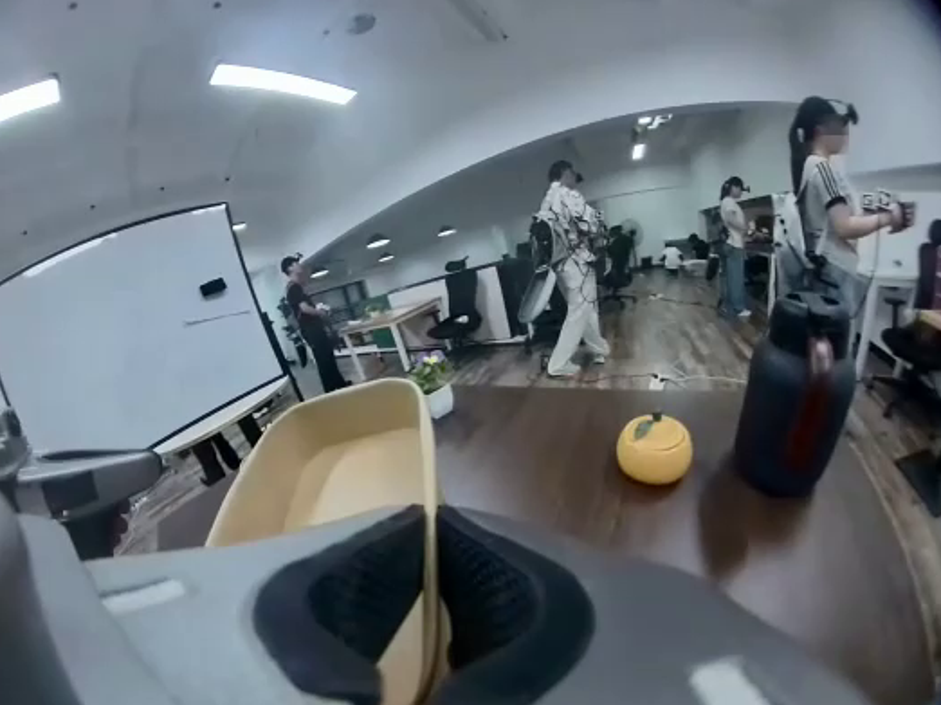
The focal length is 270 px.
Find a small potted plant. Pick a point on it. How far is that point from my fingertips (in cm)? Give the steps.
Where the fingertips would meet: at (418, 503), depth ≈ 10.7 cm
Small potted plant: at (433, 368), depth ≈ 56.1 cm
Ahead = object depth - fingertip depth = 56.1 - 10.7 = 45.4 cm
Right of the fingertips ≈ 0.3 cm
Down from the fingertips ≈ -6.8 cm
Straight-line distance = √(ahead² + right² + down²) = √(45.4² + 0.3² + (-6.8)²) = 45.9 cm
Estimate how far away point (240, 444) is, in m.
2.745
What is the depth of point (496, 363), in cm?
284.4
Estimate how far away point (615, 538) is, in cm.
23.9
